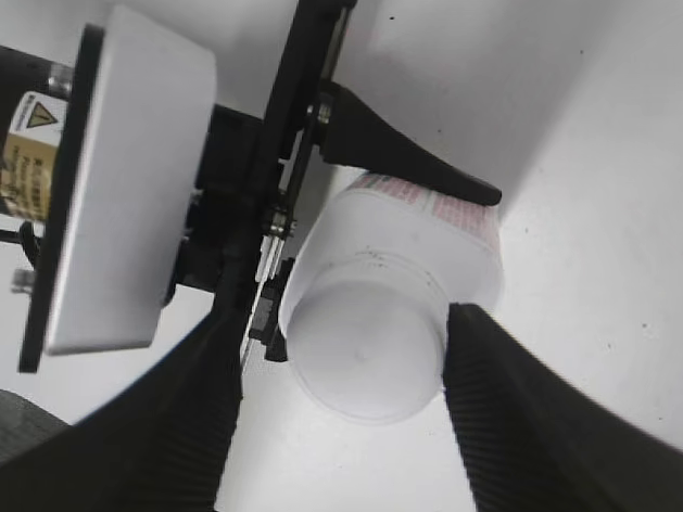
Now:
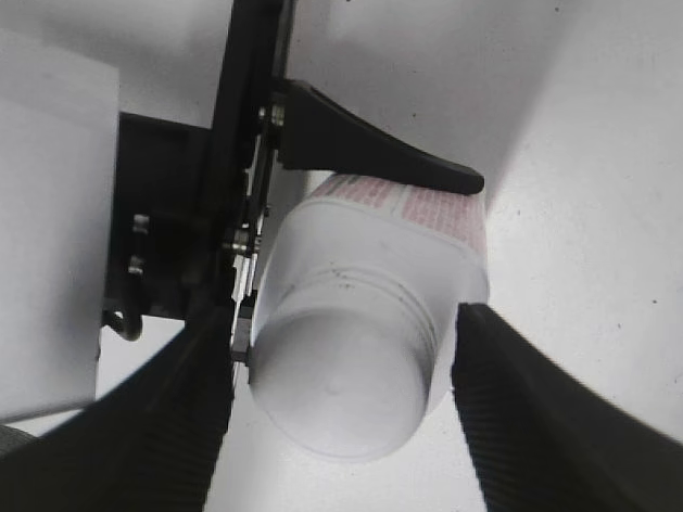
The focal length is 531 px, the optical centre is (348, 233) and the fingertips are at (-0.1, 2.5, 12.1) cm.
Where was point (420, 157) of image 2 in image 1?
[446, 167]
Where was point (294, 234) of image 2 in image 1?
[335, 219]
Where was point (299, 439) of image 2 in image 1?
[323, 398]
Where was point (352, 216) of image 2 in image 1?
[389, 208]
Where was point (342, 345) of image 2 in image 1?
[374, 316]
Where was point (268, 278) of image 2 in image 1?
[305, 256]
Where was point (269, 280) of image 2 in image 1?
[306, 258]
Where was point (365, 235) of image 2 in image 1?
[399, 226]
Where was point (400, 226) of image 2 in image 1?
[430, 221]
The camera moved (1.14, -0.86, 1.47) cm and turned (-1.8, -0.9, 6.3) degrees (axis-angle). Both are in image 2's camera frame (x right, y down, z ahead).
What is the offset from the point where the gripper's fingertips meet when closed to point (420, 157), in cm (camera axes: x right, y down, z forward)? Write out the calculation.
Same point in image 1: (446, 167)
Lens distortion: small
Corrected for the turn = (446, 167) rotated by (1.8, 0.9, -6.3) degrees = (446, 139)
Parallax in x = 446 - 420 = 26 px
Pixels from centre = 446 - 348 = 98 px
Depth = (focal length * move right - pixels from centre * move ahead) / parallax = (531 * 1.14 - 98 * 1.47) / 26 = (605.34 - 144.06) / 26 = 461.28 / 26 = 17.7 cm
Right of the camera = (x - centre x) * depth / focal length = (420 - 348) * 17.7 / 531 = 2.4 cm
Down from the camera = (y - centre y) * depth / focal length = (157 - 233) * 17.7 / 531 = -2.5 cm
From the fingertips = (right, down, depth) - fingertips = (2.4, -2.5, 17.7) - (-0.1, 2.5, 12.1) = (2.5, -5.0, 5.6) cm
Would the fingertips close on that exact spot? no
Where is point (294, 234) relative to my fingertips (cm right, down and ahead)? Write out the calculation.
Same point in image 1: (335, 219)
Lens distortion: small
Corrected for the turn = (335, 219) rotated by (1.8, 0.9, -6.3) degrees = (341, 203)
Parallax in x = 341 - 294 = 47 px
Pixels from centre = 341 - 348 = -7 px
Depth = (focal length * move right - pixels from centre * move ahead) / parallax = (531 * 1.14 - (-7) * 1.47) / 47 = (605.34 - (-10.29)) / 47 = 615.63 / 47 = 13.1 cm
Right of the camera = (x - centre x) * depth / focal length = (294 - 348) * 13.1 / 531 = -1.3 cm
Down from the camera = (y - centre y) * depth / focal length = (234 - 233) * 13.1 / 531 = 0.0 cm
From the fingertips = (right, down, depth) - fingertips = (-1.3, 0.0, 13.1) - (-0.1, 2.5, 12.1) = (-1.2, -2.5, 1.0) cm
Would the fingertips close on that exact spot? no
